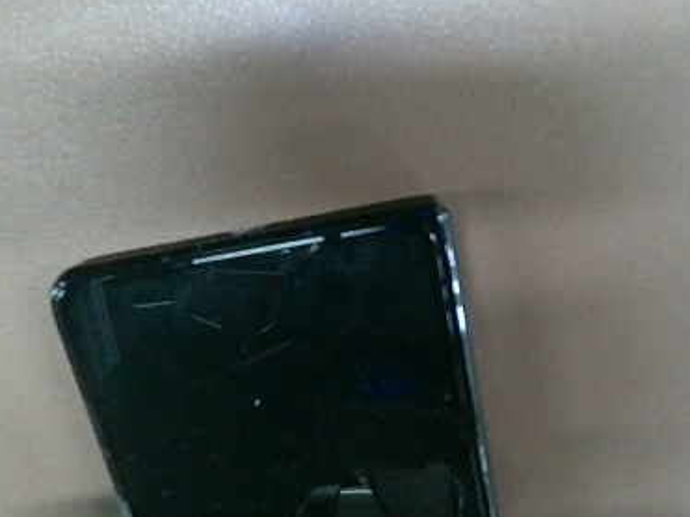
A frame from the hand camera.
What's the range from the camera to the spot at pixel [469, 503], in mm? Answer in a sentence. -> The depth is 132 mm.
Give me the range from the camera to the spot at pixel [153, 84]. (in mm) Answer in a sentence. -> That's 126 mm.
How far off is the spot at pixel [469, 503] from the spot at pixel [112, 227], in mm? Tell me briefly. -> Somewhere around 83 mm.
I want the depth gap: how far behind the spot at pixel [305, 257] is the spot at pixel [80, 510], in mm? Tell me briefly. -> Looks like 25 mm.
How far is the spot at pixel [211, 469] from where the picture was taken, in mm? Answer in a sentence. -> It's roughly 134 mm from the lens.
